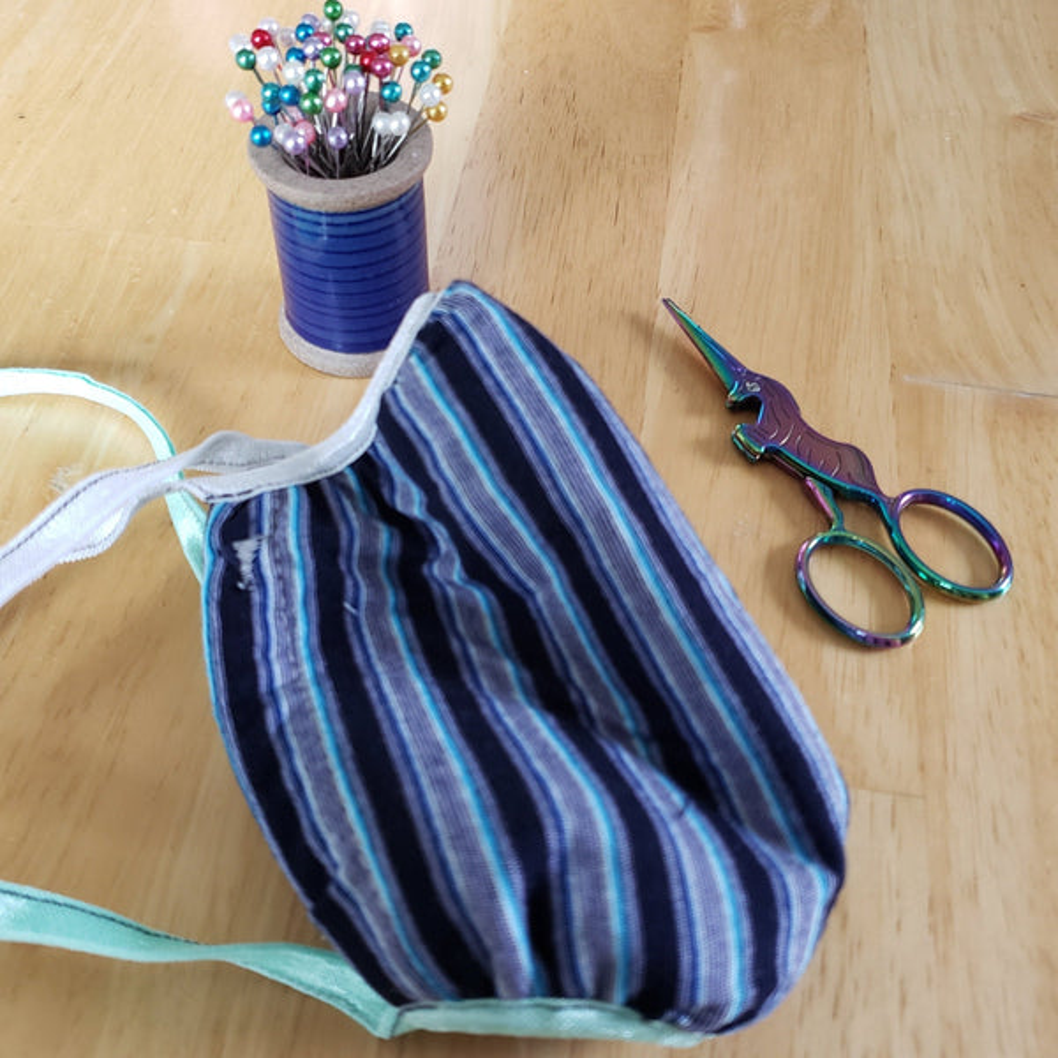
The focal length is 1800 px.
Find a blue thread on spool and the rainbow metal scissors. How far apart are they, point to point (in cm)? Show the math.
Blue thread on spool: at (348, 254), depth ≈ 34.9 cm
Rainbow metal scissors: at (843, 482), depth ≈ 34.3 cm
Offset in the image plane ≈ 10.5 cm
Depth offset = 34.9 - 34.3 = 0.6 cm
Distance = √(offset in the image plane² + depth offset²) = √(10.5² + 0.6²) = 10.5 cm
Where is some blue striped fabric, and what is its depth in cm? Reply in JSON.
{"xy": [517, 707], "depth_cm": 28.7}
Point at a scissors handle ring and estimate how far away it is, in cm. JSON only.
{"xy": [841, 621], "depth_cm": 32.5}
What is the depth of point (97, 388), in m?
0.356
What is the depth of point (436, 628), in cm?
30.0
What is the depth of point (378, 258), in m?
0.353
